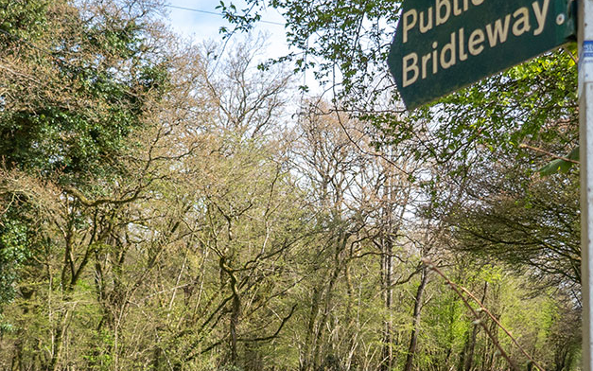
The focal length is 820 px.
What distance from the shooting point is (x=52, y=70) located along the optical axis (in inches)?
799

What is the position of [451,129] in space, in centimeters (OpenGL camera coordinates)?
(149, 54, -777)

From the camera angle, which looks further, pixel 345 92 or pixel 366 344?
pixel 366 344

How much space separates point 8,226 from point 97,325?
12.5ft

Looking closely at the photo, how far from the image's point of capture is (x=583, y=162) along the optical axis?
1125 millimetres

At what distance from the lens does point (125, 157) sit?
22078 mm

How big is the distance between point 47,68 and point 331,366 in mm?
13489

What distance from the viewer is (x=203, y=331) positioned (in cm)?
2497

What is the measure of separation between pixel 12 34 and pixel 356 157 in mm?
9930

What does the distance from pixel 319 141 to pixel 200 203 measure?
4.10m

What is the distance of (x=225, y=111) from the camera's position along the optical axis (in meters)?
25.1

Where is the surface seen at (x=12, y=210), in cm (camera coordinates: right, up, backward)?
(-710, -63, -2154)

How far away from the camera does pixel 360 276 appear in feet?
101

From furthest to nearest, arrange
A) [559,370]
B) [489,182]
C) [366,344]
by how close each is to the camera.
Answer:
[559,370]
[366,344]
[489,182]

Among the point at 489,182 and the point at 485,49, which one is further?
the point at 489,182

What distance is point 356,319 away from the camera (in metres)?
30.2

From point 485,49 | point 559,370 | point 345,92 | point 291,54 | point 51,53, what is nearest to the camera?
point 485,49

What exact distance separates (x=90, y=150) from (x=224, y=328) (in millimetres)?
7274

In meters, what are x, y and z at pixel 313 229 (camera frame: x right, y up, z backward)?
(0.54, -1.31, -24.59)

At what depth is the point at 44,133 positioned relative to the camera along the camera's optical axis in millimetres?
20812

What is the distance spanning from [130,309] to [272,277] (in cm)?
424

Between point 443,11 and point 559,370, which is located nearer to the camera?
point 443,11

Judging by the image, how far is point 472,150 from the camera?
26.5ft
